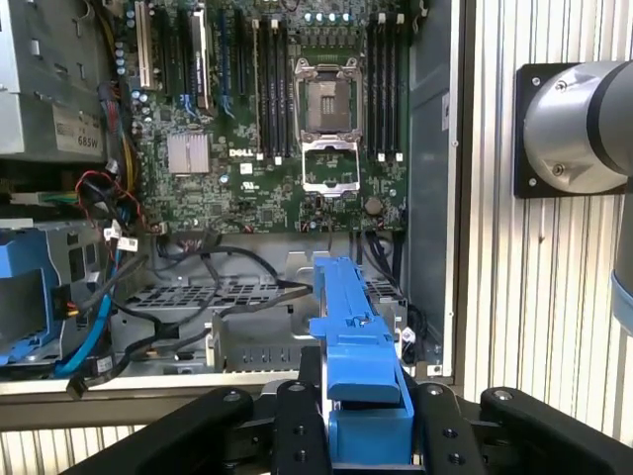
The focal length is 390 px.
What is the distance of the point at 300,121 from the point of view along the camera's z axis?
1.459ft

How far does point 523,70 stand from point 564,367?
39.3 centimetres

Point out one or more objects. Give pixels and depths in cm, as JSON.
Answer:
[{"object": "motherboard", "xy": [287, 110], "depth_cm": 44.2}]

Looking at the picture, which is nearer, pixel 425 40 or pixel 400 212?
pixel 425 40

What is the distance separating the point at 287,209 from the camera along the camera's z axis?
461 mm

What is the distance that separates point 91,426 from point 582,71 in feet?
1.994

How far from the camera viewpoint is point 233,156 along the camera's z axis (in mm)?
449

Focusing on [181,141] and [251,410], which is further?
[181,141]

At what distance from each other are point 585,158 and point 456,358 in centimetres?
26.4

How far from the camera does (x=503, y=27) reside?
0.467 meters

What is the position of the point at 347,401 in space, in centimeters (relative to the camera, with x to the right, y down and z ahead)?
(0.9, 4.3, 10.6)

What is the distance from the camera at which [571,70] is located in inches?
17.68

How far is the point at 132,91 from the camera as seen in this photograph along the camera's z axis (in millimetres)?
426

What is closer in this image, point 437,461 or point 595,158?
point 437,461

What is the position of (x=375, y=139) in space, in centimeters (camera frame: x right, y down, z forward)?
(6.8, -12.0, 45.2)

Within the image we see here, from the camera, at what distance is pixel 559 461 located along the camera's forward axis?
0.304 feet

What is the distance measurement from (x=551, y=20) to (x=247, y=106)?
0.381 metres

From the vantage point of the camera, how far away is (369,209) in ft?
1.512
